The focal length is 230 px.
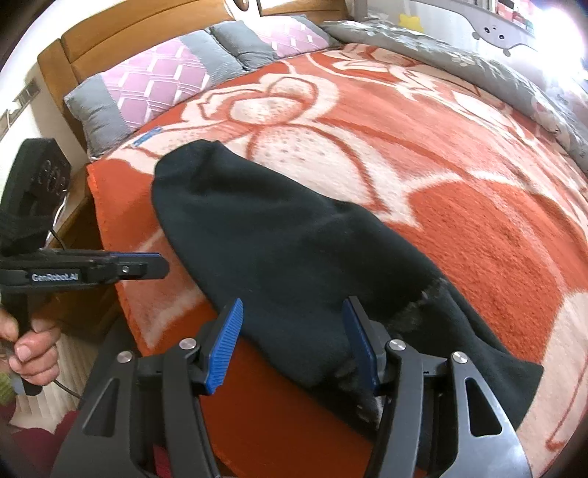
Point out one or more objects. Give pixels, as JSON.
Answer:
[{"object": "wooden headboard", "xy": [73, 47]}]

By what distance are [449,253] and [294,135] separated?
0.958 feet

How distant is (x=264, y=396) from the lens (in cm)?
15.2

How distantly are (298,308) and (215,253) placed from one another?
96 millimetres

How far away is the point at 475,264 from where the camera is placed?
18.3 centimetres

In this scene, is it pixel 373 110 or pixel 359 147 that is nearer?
pixel 359 147

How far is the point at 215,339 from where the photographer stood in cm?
8.4

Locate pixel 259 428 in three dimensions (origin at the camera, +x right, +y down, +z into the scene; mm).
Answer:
(-25, 150, 136)

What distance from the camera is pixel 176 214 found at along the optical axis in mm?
241

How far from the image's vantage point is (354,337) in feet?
0.300

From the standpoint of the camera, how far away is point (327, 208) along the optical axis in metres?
0.223

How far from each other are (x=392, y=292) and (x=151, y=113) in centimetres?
77.5

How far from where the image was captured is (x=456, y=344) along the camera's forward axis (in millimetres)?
113

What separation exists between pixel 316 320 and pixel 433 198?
0.211 m

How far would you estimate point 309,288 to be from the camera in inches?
7.10

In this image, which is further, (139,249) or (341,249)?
(139,249)

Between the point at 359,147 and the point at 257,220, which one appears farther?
the point at 359,147

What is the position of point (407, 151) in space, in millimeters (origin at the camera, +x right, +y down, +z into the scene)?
(177, -138, 294)
